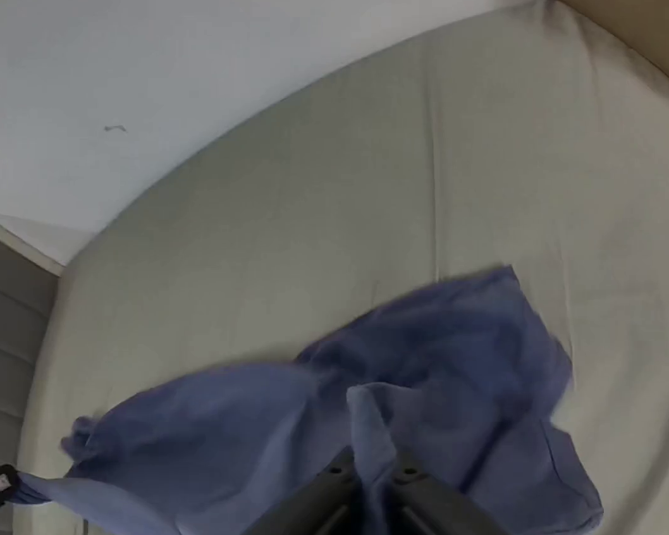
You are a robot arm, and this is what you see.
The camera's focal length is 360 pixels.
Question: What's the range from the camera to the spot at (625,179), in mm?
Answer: 244mm.

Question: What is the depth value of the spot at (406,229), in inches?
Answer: 13.0in.

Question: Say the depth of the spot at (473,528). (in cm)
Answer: 5.7cm.

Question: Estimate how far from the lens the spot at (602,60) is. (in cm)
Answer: 32.8cm.

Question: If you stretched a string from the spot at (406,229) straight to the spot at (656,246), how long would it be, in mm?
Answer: 222mm.

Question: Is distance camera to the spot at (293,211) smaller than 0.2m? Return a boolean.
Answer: False

